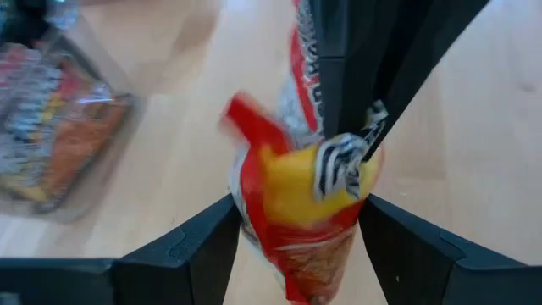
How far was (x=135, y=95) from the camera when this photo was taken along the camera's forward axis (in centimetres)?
30.3

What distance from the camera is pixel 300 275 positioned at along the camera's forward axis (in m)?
0.102

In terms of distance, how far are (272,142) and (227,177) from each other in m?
0.159

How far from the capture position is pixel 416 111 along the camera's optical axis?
0.755ft

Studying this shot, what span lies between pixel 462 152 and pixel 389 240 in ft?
0.556

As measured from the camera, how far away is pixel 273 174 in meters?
0.078

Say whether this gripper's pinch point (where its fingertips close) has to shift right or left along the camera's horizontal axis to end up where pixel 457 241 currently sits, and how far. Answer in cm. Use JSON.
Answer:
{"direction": "right", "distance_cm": 3.5}

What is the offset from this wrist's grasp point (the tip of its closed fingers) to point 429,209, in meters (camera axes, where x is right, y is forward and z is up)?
(0.101, 0.084, -0.020)

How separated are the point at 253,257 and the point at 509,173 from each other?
0.637 ft

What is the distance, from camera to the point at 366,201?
9.6cm

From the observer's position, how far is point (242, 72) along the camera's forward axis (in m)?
0.287

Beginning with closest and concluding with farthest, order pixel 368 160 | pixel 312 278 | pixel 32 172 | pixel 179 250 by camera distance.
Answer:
1. pixel 179 250
2. pixel 368 160
3. pixel 312 278
4. pixel 32 172

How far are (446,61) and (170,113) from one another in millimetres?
268

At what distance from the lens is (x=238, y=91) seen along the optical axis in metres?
0.276

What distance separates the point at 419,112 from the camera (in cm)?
22.9

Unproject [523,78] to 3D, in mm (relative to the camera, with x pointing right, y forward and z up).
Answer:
(208, 225, 64)

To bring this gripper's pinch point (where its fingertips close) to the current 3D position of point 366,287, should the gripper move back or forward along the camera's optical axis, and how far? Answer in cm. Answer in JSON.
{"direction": "forward", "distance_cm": 6.9}

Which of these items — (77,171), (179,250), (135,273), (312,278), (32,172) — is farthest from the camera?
(77,171)

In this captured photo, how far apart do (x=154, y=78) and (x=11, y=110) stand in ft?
0.438

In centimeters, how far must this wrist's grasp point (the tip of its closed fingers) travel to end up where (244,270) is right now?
11.4

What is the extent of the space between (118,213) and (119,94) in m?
0.123

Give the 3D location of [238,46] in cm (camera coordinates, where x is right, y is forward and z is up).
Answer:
(-3.9, 30.7, 12.2)

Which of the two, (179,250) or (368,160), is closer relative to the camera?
(179,250)

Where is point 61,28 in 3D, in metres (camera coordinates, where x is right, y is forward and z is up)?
(-0.174, 0.223, 0.104)

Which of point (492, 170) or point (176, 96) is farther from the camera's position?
point (176, 96)

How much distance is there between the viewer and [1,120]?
0.199 m

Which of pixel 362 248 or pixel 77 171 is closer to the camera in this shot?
pixel 362 248
